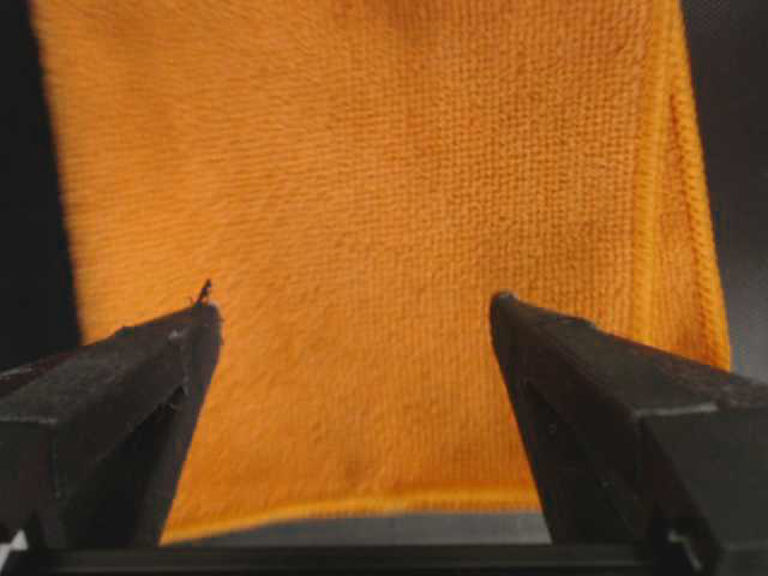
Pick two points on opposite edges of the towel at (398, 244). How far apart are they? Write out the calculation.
Physical span: about 16.2 cm
Opposite edges: (76, 273), (709, 217)
Apparent span = sqrt((709 - 76)^2 + (273 - 217)^2) = 635 px
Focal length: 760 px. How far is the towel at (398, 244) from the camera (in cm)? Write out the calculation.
Depth = focal length * physical span / apparent span = 760 * 16.2 / 635 = 19.4 cm
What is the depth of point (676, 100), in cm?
17.4
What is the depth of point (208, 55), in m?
0.19
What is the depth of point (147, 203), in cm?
19.8
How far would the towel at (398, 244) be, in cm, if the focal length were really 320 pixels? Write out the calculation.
Depth = focal length * physical span / apparent span = 320 * 16.2 / 635 = 8.2 cm
